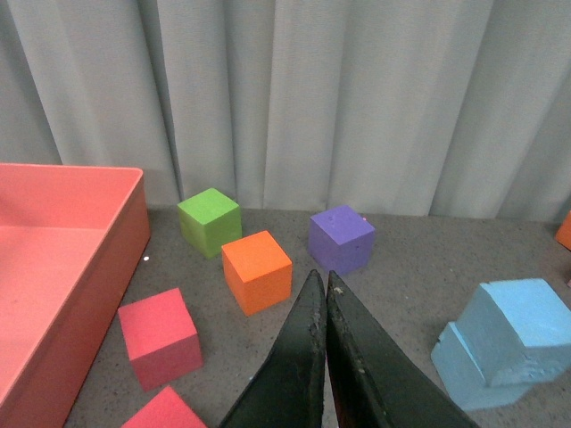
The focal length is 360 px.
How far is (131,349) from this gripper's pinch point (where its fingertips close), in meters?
0.261

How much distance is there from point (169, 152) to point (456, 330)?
440mm

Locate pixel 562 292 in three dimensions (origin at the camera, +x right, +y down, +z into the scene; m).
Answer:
(0.363, 0.095, 0.461)

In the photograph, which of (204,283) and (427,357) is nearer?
(427,357)

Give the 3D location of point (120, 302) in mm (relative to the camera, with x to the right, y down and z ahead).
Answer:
(-192, 98, 414)

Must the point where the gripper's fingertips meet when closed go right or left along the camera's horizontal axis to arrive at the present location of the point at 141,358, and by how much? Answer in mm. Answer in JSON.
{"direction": "left", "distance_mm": 131}

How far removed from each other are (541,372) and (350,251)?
21.7 cm

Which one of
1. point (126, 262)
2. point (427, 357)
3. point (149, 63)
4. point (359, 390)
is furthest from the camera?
point (149, 63)

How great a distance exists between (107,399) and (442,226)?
502 millimetres

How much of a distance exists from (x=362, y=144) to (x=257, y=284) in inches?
10.13

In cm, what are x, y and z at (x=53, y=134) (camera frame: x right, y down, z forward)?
(-32.9, -12.1, 50.3)

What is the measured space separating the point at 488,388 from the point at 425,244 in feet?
0.826

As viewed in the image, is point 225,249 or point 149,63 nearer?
point 225,249

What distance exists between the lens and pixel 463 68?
1.405ft

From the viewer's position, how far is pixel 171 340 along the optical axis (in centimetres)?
30.8

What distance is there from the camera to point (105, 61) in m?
0.436

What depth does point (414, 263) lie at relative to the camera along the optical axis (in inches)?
19.33

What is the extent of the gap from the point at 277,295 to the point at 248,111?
253 mm

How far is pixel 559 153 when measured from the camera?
1.707 feet

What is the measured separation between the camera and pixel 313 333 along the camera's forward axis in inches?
2.90

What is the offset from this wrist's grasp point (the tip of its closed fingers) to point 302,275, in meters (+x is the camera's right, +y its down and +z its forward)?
(0.012, 0.055, 0.358)

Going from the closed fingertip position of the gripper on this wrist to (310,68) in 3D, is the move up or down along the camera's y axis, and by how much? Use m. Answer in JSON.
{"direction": "up", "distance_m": 0.201}

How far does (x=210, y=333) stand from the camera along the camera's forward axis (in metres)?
0.384

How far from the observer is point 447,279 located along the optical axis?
471 mm

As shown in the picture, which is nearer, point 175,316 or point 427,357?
point 175,316

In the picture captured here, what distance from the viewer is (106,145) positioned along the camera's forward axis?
1.672ft

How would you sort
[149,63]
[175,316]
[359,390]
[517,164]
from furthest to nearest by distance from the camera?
[517,164] > [149,63] > [175,316] > [359,390]
